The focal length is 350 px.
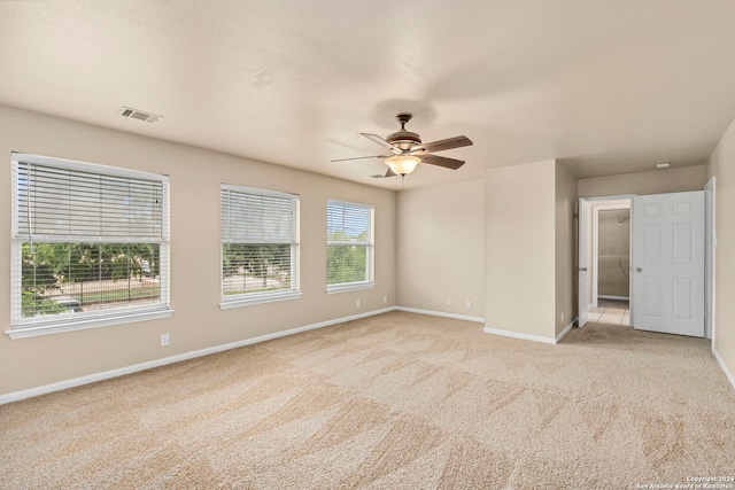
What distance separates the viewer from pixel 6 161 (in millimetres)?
2986

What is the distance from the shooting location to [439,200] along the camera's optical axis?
22.0 ft

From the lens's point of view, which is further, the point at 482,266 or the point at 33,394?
the point at 482,266

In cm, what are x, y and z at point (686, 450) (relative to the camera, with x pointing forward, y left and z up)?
(230, -208, -134)

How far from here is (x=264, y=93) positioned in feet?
8.90

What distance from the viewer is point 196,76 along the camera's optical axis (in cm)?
245

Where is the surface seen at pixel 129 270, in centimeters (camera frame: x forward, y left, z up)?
(373, 253, -27)

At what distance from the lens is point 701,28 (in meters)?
1.88

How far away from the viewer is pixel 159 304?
393cm

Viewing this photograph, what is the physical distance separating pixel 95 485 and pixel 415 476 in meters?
1.82

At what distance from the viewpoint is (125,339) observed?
3641 mm

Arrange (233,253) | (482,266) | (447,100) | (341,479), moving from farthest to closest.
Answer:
(482,266), (233,253), (447,100), (341,479)

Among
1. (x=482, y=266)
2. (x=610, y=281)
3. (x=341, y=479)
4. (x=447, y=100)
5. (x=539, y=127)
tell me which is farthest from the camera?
(x=610, y=281)

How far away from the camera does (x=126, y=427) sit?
8.59 ft

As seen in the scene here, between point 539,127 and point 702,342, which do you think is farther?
point 702,342

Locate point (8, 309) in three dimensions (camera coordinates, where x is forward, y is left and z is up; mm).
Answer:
(2992, 3050, -547)

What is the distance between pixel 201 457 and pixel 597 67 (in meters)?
3.60

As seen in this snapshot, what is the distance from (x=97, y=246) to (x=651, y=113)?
535 centimetres

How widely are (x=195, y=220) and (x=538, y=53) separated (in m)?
3.83

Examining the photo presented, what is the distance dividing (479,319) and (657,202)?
10.6 ft

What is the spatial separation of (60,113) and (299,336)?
365 centimetres

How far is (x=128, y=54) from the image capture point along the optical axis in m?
2.17
